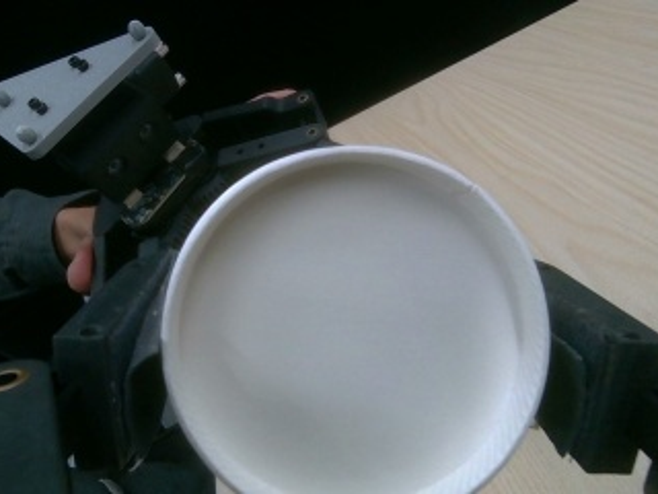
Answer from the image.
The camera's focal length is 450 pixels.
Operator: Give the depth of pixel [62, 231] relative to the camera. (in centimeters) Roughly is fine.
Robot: 27
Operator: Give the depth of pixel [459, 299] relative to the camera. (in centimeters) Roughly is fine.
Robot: 8
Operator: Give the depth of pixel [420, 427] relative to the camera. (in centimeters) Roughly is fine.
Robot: 8
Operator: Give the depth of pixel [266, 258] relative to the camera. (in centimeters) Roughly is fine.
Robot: 8
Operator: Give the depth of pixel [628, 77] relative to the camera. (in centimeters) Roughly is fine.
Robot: 37
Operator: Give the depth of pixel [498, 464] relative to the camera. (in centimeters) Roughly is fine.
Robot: 7
